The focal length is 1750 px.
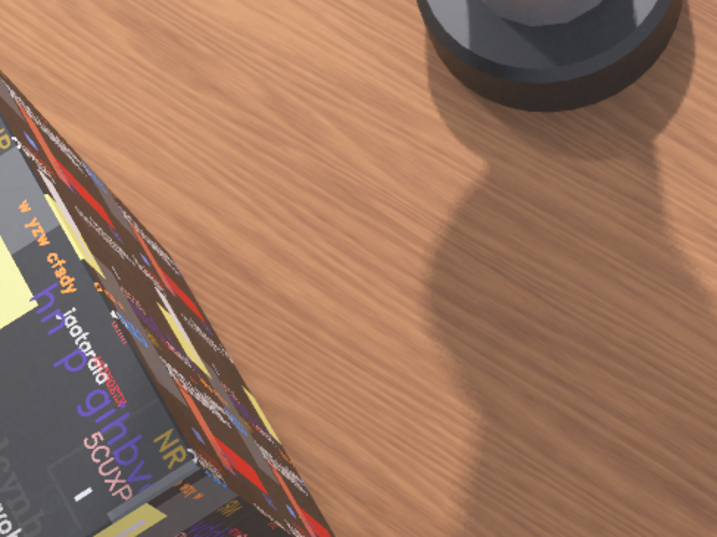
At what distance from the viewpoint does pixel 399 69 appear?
2.291ft

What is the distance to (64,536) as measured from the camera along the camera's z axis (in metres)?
0.436

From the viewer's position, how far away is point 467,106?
68.7 cm

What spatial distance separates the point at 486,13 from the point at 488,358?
0.427ft

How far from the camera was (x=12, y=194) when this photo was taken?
0.470 m

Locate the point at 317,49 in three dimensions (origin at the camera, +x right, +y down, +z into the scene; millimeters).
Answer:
(-17, -89, 709)

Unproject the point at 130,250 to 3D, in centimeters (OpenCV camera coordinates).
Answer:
(-7.4, -0.6, 57.1)

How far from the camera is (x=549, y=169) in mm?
671

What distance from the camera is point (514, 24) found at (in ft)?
2.151

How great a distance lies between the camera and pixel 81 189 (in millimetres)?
547

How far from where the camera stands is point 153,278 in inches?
23.10
